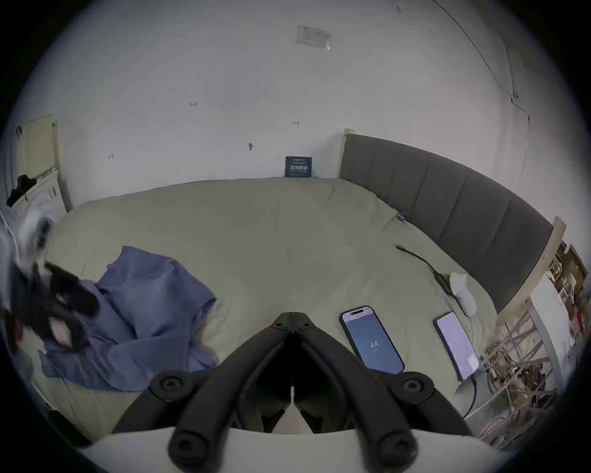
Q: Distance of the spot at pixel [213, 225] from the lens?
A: The distance from the camera to the spot at pixel [213, 225] is 49.7 cm.
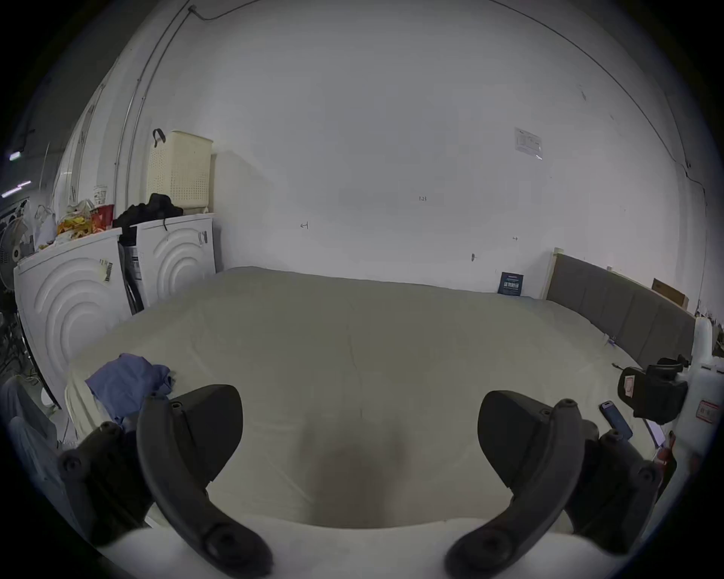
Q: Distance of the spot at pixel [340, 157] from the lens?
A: The distance from the camera to the spot at pixel [340, 157] is 100.9 cm.
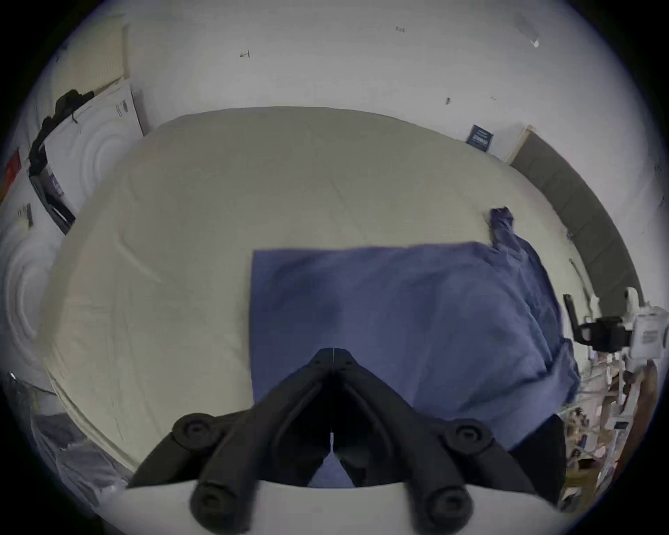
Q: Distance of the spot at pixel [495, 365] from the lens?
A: The distance from the camera to the spot at pixel [495, 365] is 19.2 cm.
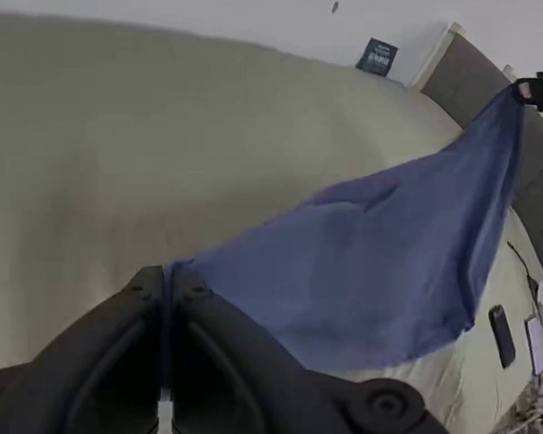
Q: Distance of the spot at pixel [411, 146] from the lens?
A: The distance from the camera to the spot at pixel [411, 146] is 86.7 cm.
